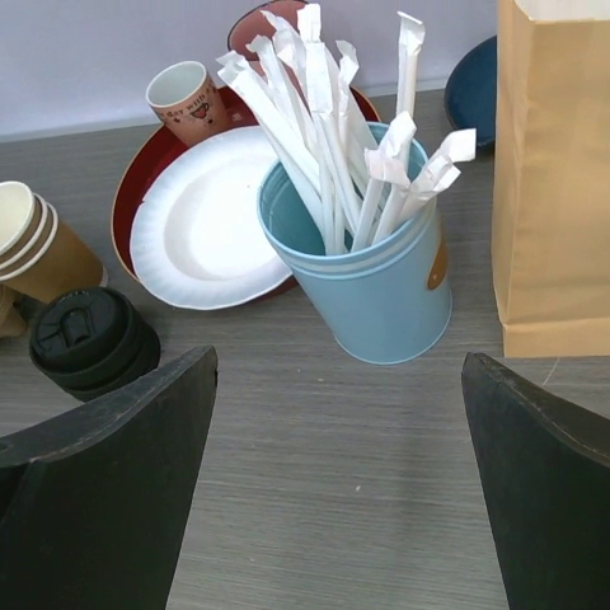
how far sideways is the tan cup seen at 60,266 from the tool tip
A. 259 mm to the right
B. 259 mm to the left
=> B
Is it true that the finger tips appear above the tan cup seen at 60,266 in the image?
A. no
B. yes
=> A
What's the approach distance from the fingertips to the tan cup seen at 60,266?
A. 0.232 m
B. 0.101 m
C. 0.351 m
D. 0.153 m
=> A
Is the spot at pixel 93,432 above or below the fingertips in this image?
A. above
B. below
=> B
